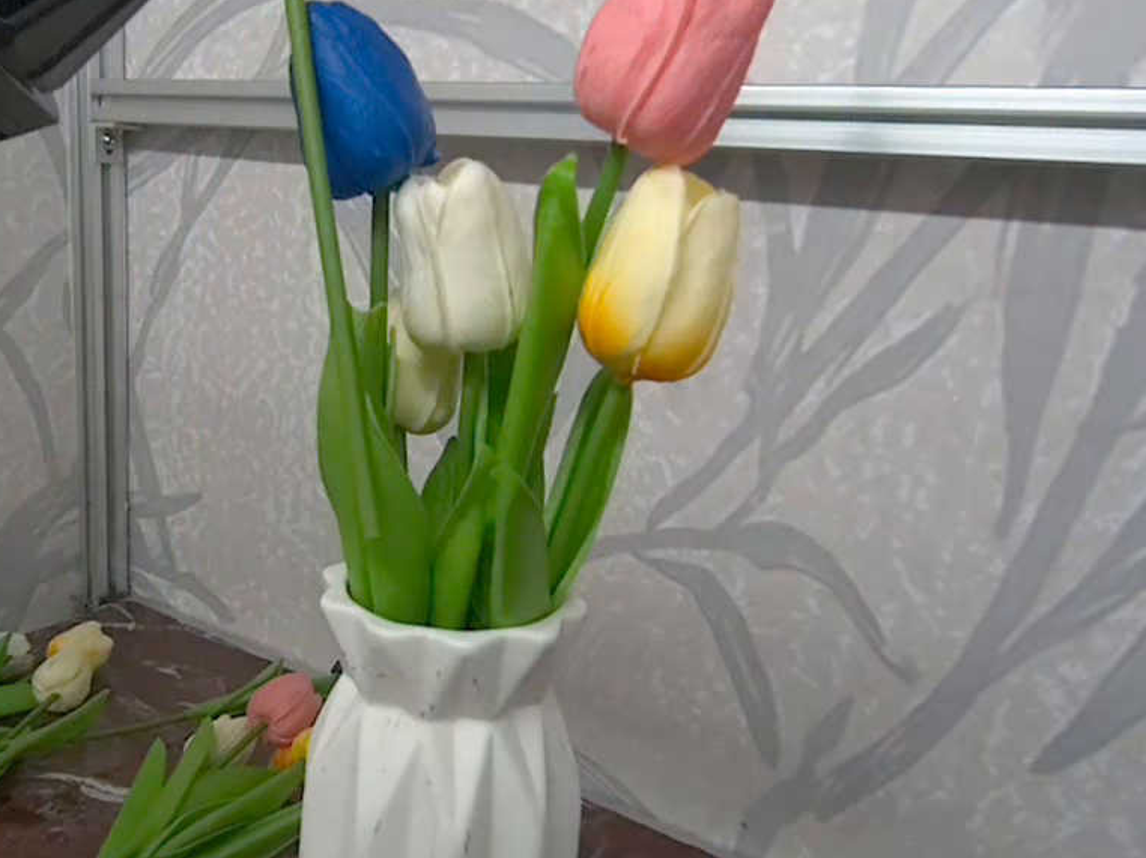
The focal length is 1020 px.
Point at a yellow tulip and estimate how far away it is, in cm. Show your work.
Location: (656, 296)
Edge pixels: (595, 256), (731, 301)
Span in the image = sqrt((731 - 595)^2 + (301 - 256)^2) = 143 px
Real span ≈ 3.3 cm
Distance from the camera = focal length * real span / span in the image = 1020 * 3.3 / 143 = 23.5 cm
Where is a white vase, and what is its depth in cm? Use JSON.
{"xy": [445, 779], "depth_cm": 26.4}
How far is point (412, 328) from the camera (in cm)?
26.2
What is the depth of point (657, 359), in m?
0.239
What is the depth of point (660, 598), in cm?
63.7
